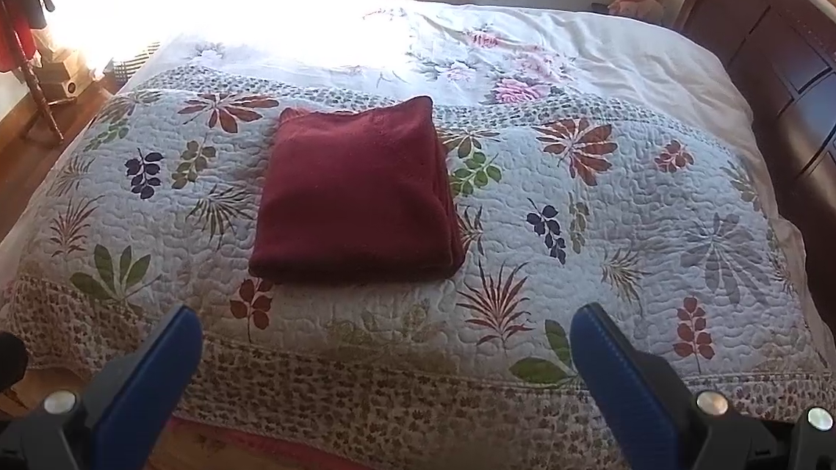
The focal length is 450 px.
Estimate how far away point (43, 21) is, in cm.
172.0
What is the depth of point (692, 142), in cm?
69.7
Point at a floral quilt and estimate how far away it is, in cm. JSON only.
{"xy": [642, 233], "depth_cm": 62.5}
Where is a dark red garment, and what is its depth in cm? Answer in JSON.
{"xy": [359, 196], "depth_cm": 51.7}
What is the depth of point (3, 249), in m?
0.813
